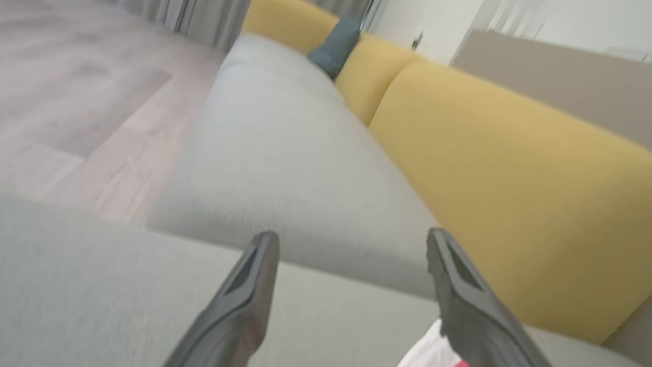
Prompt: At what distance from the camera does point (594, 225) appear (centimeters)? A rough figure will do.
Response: 59 centimeters

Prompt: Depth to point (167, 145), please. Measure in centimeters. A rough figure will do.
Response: 140 centimeters

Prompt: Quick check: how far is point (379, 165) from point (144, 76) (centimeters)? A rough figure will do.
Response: 150 centimeters

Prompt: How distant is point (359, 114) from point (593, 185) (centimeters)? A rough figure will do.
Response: 122 centimeters

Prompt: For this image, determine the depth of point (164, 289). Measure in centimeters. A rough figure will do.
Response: 30 centimeters

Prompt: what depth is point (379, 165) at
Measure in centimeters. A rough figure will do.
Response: 98 centimeters

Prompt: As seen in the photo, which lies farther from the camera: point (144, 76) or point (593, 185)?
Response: point (144, 76)

